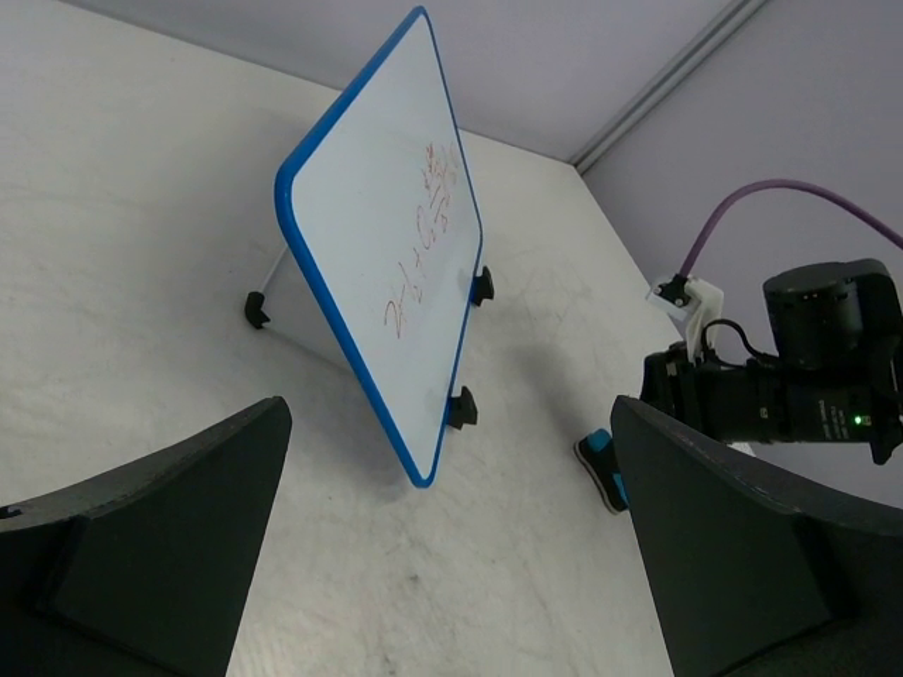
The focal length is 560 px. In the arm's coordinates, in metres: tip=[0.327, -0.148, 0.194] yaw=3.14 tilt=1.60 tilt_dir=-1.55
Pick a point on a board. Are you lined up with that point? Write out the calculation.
Board: at (377, 212)
Going straight down, the gripper lands at: (227, 591)
Gap right in the picture ≈ -0.002 m
Gap up in the picture ≈ 0.165 m
Picture right, in the arm's axes = (cos(yaw), sin(yaw)) = (cos(3.14), sin(3.14)) = (-1.000, 0.002)
Picture up, in the arm's axes = (-sin(yaw), cos(yaw)) = (-0.002, -1.000)
Move = gap right × picture right + gap up × picture up = -0.002 × (-1.000, 0.002) + 0.165 × (-0.002, -1.000) = (0.002, -0.165) m
Goal = tip + move = (0.327, -0.148) + (0.002, -0.165) = (0.329, -0.313) m
Distance to move = √(0.002² + (-0.165)²) = 0.165 m
Lined up (within 0.02 m)? 0.165 ≥ 0.02, so no
